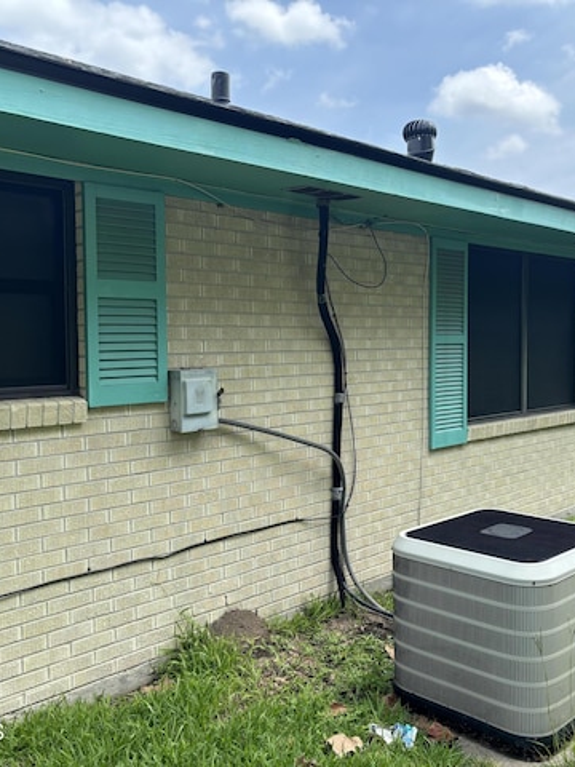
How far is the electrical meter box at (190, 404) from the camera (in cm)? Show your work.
Opposite edges: (193, 367), (193, 432)
Physical size ≈ 30.6 cm
Apparent size = 432 - 367 = 65 px
Focal length ≈ 750 px
Distance = focal length × physical size / apparent size = 750 × 30.6 / 65 = 353.1 cm
